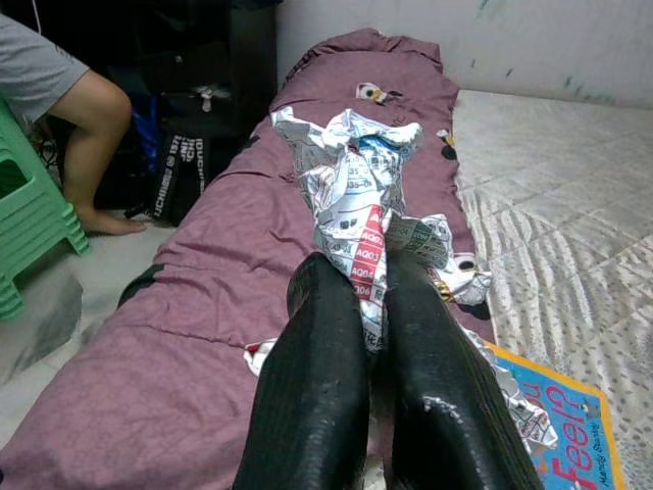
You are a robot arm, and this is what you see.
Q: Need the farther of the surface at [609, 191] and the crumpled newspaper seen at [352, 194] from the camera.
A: The surface at [609, 191], it's more distant.
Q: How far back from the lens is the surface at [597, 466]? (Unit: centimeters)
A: 42 centimeters, roughly.
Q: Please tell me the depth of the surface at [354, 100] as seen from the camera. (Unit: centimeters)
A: Roughly 114 centimeters from the viewpoint.
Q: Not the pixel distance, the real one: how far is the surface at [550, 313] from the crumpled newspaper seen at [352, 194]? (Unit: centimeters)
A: 60 centimeters
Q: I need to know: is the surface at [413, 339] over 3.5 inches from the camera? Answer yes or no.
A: no
